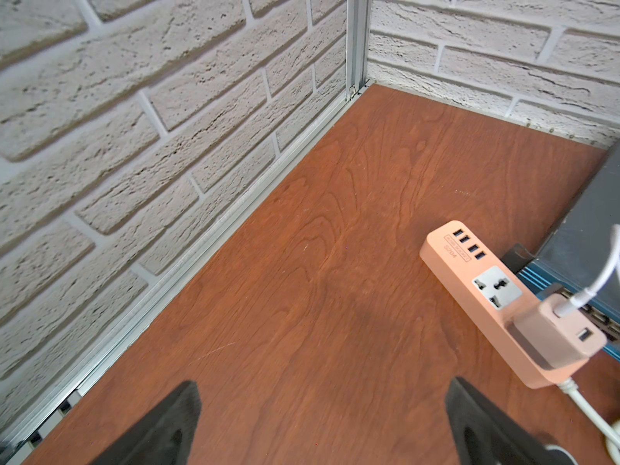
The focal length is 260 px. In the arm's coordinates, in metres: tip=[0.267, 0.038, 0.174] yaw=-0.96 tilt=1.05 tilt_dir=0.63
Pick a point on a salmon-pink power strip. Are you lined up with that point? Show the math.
Salmon-pink power strip: pixel (495, 297)
Going straight down, the gripper lands at: (333, 405)
Gap right in the picture ≈ 0.155 m
Gap up in the picture ≈ 0.079 m
Picture right, in the arm's axes = (cos(yaw), sin(yaw)) = (cos(-0.96), sin(-0.96)) = (0.574, -0.819)
Picture up, in the arm's axes = (-sin(yaw), cos(yaw)) = (0.819, 0.574)
Move = gap right × picture right + gap up × picture up = 0.155 × (0.574, -0.819) + 0.079 × (0.819, 0.574) = (0.154, -0.082) m
Target = tip + move = (0.267, 0.038) + (0.154, -0.082) = (0.421, -0.044) m
Distance to move = √(0.154² + (-0.082)²) = 0.174 m
Lined up (within 0.02 m)? 0.174 ≥ 0.02, so no
